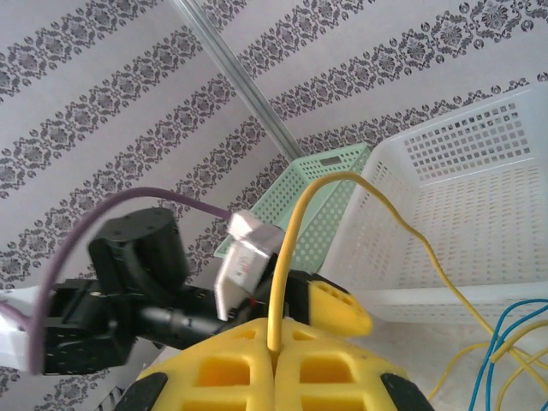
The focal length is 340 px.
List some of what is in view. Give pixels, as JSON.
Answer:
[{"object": "yellow cable", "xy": [287, 248]}]

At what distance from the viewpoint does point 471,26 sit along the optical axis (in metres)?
0.473

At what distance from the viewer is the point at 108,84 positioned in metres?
0.727

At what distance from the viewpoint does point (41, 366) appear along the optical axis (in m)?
0.283

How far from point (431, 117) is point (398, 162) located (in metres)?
0.115

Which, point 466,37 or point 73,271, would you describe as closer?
point 466,37

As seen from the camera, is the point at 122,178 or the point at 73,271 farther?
the point at 122,178

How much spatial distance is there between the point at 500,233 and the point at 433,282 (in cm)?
10.4

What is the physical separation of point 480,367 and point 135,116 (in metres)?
0.768

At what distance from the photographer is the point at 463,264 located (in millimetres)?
425

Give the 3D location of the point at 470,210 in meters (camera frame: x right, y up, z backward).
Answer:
(0.285, -0.002, -0.485)

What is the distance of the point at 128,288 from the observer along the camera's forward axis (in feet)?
0.911

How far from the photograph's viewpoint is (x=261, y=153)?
0.937 m

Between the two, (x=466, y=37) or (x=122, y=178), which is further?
(x=122, y=178)

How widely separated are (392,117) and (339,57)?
0.522ft

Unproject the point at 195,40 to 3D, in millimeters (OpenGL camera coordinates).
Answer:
(-194, 417, -827)

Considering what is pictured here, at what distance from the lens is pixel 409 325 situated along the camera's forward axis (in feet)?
1.364

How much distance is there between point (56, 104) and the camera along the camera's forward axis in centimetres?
67.6
